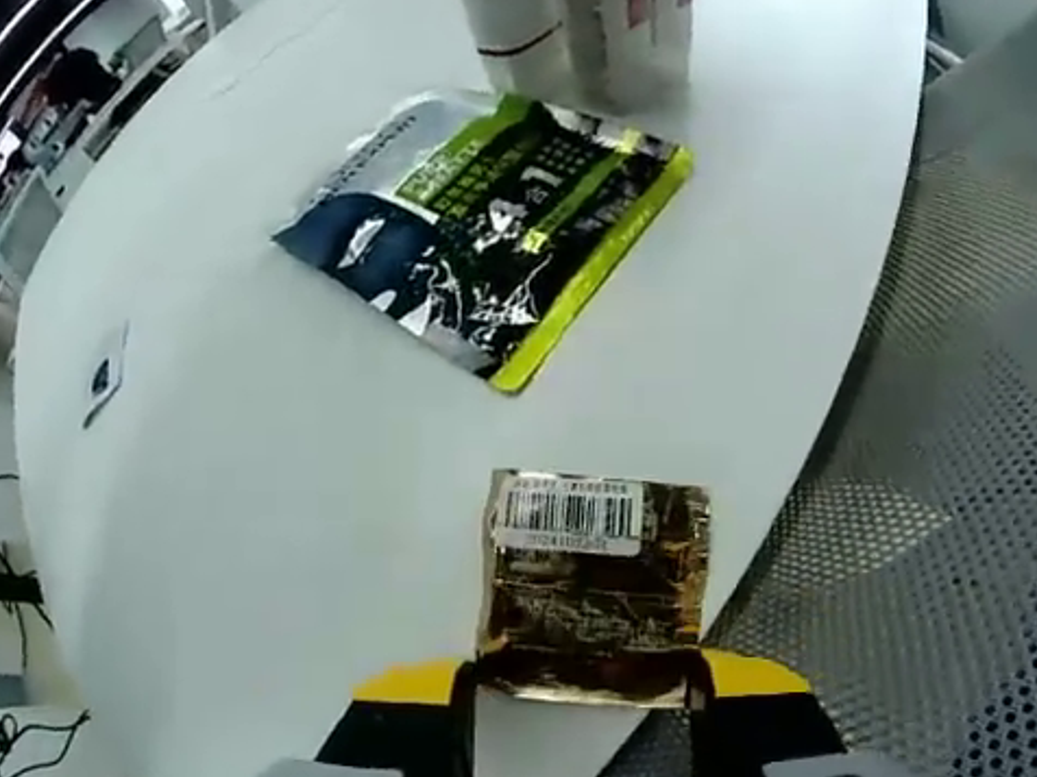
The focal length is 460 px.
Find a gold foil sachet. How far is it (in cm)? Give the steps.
Pixel: (593, 558)
Edge pixels: (486, 581), (703, 599)
Span in pixels = sqrt((703 - 486)**2 + (599 - 581)**2) = 218 px
True span ~ 5.9 cm
Depth = focal length * true span / span in pixels = 460 * 5.9 / 218 = 12.4 cm
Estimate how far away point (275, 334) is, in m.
0.158
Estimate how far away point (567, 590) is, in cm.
11.7
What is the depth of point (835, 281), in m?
0.133
